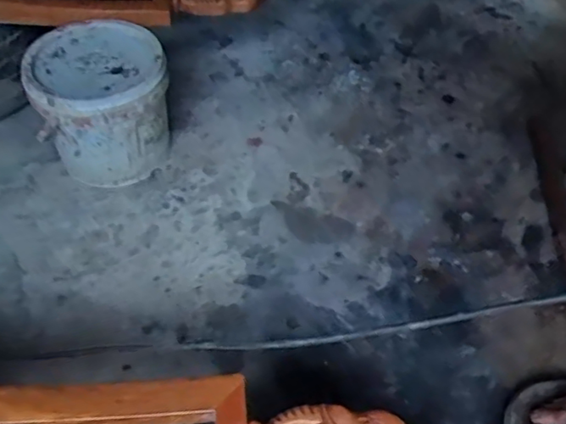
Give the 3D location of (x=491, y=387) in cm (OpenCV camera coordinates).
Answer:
(23.4, 19.7, 66.2)

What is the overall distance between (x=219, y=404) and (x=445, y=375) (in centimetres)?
29.8

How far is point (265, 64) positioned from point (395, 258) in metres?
0.485

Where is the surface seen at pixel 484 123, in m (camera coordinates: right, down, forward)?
(0.319, -0.140, 0.937)

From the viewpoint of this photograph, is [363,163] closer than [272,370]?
No

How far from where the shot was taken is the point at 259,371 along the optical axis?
686 millimetres

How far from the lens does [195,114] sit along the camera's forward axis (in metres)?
1.000

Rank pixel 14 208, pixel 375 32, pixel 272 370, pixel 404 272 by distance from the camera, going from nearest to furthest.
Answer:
pixel 272 370 → pixel 404 272 → pixel 14 208 → pixel 375 32

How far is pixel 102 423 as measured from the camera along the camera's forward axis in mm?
500

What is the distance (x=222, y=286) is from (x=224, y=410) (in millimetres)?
273

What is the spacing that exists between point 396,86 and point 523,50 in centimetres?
24.8

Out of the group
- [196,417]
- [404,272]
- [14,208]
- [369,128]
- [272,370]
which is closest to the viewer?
[196,417]

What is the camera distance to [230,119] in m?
0.977

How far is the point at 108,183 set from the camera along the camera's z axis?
2.864ft

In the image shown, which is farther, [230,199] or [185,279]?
[230,199]

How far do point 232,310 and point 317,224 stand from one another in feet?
0.581

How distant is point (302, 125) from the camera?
0.966 m

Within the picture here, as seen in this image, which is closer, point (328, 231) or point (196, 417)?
point (196, 417)

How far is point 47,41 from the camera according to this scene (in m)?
0.827

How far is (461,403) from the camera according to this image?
0.650 metres

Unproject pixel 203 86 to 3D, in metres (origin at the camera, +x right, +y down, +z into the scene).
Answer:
(-0.142, -0.224, 1.059)

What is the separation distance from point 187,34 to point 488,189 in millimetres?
600

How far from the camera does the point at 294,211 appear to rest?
0.844 m
